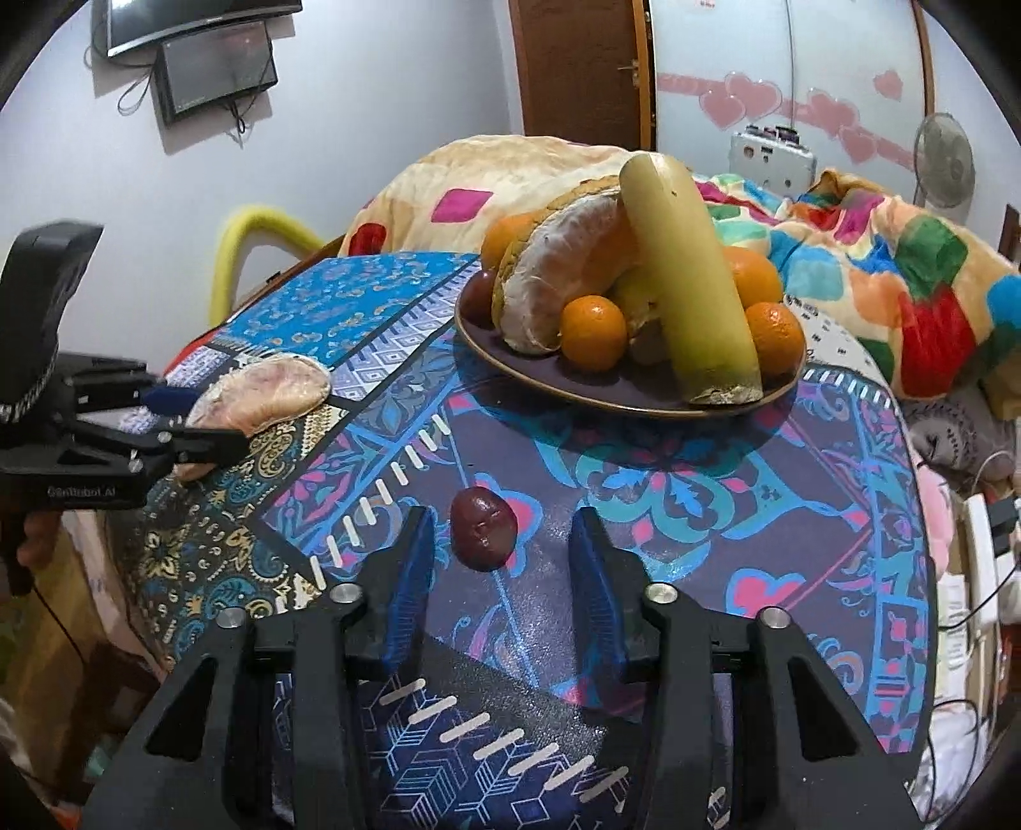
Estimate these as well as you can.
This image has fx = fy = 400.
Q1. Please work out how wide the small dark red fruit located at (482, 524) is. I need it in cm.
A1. about 2.1 centimetres

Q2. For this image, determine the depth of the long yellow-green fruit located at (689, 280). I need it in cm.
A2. about 12.8 centimetres

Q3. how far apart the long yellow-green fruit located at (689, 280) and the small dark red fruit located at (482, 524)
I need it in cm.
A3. about 11.3 centimetres

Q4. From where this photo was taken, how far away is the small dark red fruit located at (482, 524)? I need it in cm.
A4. about 11.8 centimetres

